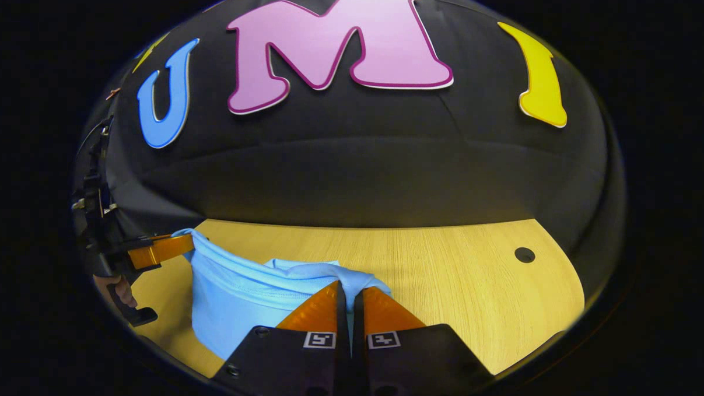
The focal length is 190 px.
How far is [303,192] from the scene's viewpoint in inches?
13.50

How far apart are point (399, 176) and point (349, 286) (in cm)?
22.5

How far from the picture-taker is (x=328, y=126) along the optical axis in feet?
0.856

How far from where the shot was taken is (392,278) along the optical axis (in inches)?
10.54

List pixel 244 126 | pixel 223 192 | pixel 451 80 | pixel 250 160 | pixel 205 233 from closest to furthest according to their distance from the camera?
pixel 451 80 < pixel 244 126 < pixel 250 160 < pixel 223 192 < pixel 205 233

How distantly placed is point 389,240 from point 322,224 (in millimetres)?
150

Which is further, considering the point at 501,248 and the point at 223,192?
the point at 223,192

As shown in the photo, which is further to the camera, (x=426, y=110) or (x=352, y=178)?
(x=352, y=178)

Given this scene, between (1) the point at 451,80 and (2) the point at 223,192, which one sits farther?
(2) the point at 223,192

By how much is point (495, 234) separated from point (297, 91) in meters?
0.475

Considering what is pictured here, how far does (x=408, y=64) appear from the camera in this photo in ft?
0.620

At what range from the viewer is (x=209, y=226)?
1.558 ft

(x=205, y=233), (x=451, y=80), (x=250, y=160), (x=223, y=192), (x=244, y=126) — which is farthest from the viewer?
(x=205, y=233)

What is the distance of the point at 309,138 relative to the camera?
274 mm

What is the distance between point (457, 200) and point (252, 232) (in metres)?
0.484

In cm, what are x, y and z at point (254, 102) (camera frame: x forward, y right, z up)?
(23.4, -15.5, 17.4)

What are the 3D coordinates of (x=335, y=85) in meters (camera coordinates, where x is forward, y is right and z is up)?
(0.221, -0.023, 0.181)

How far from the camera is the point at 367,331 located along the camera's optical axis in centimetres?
7.0

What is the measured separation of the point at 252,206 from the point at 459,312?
45.5 cm

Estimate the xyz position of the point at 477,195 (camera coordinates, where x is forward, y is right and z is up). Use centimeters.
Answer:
(30.1, 24.2, 0.6)

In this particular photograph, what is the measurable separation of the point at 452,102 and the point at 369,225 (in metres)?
0.306

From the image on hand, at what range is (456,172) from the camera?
0.282m

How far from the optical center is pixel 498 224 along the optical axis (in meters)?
0.332
